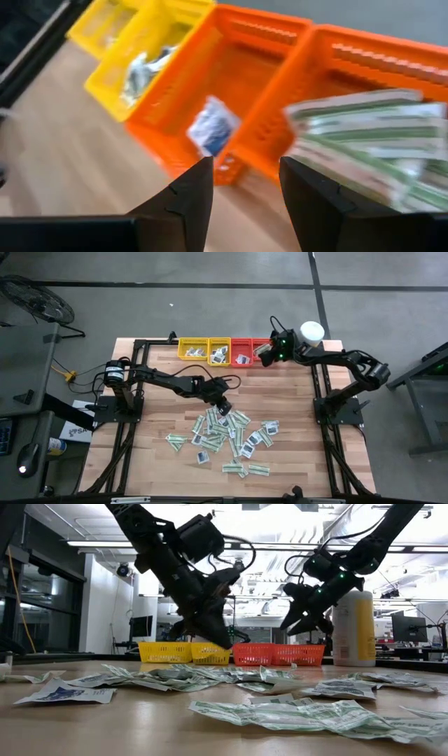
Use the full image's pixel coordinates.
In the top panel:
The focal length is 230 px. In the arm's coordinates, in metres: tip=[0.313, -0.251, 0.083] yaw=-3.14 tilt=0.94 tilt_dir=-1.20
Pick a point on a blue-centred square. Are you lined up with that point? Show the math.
Blue-centred square: at (217, 127)
Spot straight below the gripper: (271, 182)
Offset right in the picture ≈ -0.055 m
Offset up in the picture ≈ 0.064 m
Picture right, in the arm's axes = (cos(yaw), sin(yaw)) = (cos(-3.14), sin(-3.14)) = (-1.000, -0.002)
Picture up, in the arm's axes = (-sin(yaw), cos(yaw)) = (0.002, -1.000)
Move = offset right · picture right + offset up · picture up = -0.055 · (-1.000, -0.002) + 0.064 · (0.002, -1.000) = (0.055, -0.064) m
New position = tip + move = (0.313, -0.251) + (0.055, -0.064) = (0.368, -0.315) m
Length of the move = √(0.055² + (-0.064)²) = 0.084 m
Lined up (within 0.02 m)? 0.084 ≥ 0.02, so no
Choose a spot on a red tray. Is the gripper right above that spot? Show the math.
Red tray: at (343, 81)
Spot straight below the gripper: (271, 182)
Offset right in the picture ≈ 0.057 m
Offset up in the picture ≈ 0.087 m
Picture right, in the arm's axes = (cos(yaw), sin(yaw)) = (cos(-3.14), sin(-3.14)) = (-1.000, -0.002)
Picture up, in the arm's axes = (-sin(yaw), cos(yaw)) = (0.002, -1.000)
Move = offset right · picture right + offset up · picture up = 0.057 · (-1.000, -0.002) + 0.087 · (0.002, -1.000) = (-0.057, -0.087) m
New position = tip + move = (0.313, -0.251) + (-0.057, -0.087) = (0.256, -0.338) m
Length of the move = √((-0.057)² + (-0.087)²) = 0.104 m
Lined up (within 0.02 m)? 0.104 ≥ 0.02, so no
